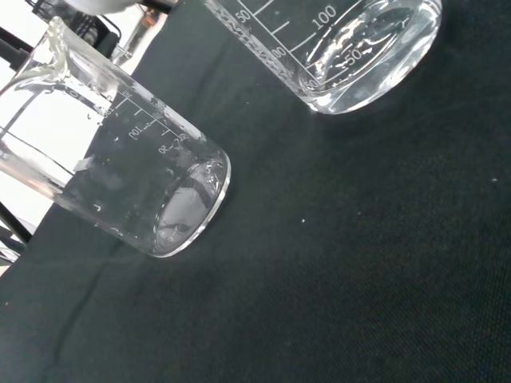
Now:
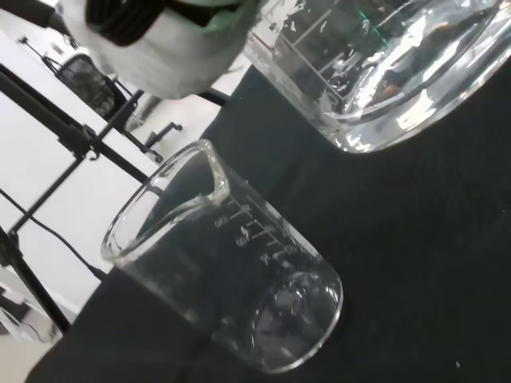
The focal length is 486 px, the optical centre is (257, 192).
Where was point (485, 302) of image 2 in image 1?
[338, 160]
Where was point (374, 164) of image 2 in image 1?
hidden
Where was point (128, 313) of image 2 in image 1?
[70, 225]
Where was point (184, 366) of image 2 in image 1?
[102, 264]
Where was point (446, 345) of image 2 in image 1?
[300, 206]
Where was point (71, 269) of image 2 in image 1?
hidden
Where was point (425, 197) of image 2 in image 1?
hidden
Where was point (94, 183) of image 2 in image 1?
hidden
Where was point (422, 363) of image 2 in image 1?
[278, 226]
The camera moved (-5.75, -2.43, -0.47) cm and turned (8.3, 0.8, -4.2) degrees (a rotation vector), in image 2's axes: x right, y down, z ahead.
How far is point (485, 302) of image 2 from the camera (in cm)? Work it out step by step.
Same point in image 1: (338, 160)
Lens distortion: small
Without the rotation = (338, 160) rotated by (-8.3, -0.8, 4.2) degrees = (331, 236)
Parallax in x = 331 − 485 = -154 px
Pixels from centre = 331 − 257 = 74 px
Depth = (focal length × move right − pixels from centre × move ahead) / parallax = (486 × (-5.75) − 74 × (-0.47)) / (-154) = (-2794.5 − (-34.78)) / (-154) = -2759.72 / (-154) = 17.9 cm
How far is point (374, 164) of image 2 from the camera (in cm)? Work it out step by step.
Same point in image 1: hidden, so can't triangulate
Estimated depth ≈ 29.6 cm
